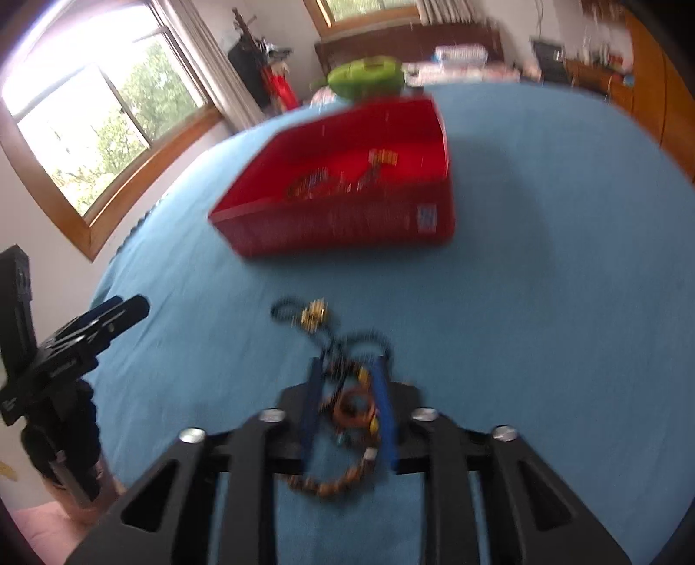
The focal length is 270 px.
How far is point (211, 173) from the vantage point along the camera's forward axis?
591mm

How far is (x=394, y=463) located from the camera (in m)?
0.064

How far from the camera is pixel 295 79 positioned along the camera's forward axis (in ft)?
6.913

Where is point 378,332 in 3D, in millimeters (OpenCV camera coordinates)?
(23, 26, 196)

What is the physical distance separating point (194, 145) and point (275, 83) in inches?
38.17

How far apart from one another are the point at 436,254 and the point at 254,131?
31.35 inches

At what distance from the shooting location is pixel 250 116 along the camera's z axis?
1695mm

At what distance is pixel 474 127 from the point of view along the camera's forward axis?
0.312 m

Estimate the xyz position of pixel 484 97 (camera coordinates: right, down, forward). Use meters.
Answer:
(0.279, -0.403, 0.373)

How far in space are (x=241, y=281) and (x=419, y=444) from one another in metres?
0.262

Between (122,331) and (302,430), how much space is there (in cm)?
15.6

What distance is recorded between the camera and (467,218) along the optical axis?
0.224m

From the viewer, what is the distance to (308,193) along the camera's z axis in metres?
0.324

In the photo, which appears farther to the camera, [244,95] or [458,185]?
[244,95]

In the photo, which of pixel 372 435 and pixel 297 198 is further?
pixel 297 198

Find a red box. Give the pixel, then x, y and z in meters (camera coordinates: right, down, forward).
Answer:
[348,226], at (0.001, -0.059, 0.219)

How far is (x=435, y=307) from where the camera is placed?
191mm
